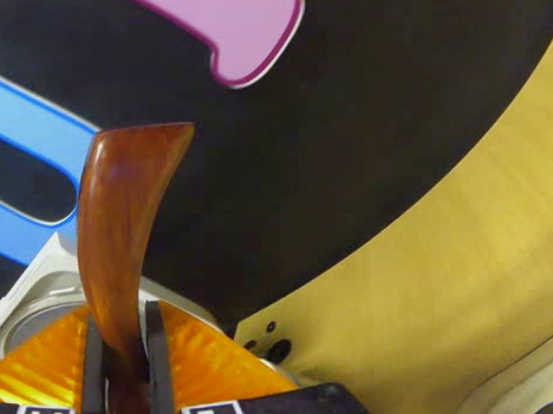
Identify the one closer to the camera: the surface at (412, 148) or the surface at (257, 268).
the surface at (412, 148)

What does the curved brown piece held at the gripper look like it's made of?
It looks like polished wood.

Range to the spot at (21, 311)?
27.7 cm

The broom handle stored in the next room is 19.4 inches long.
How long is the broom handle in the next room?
The broom handle is 19.4 inches long.

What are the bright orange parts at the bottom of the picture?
They look like the gripper's soft, shiny orange fingers.

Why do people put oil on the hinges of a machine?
Oil reduces friction so the hinges move smoothly and wear out more slowly.

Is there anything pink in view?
Yes, there is.

